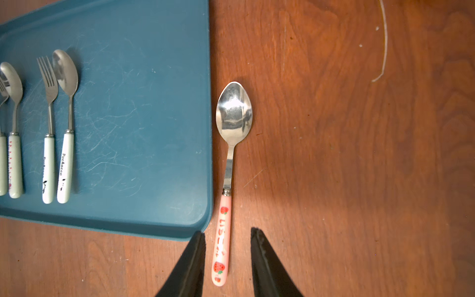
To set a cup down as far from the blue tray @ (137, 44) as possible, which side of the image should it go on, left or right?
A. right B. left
A.

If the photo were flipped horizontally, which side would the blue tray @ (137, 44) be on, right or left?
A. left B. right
B.

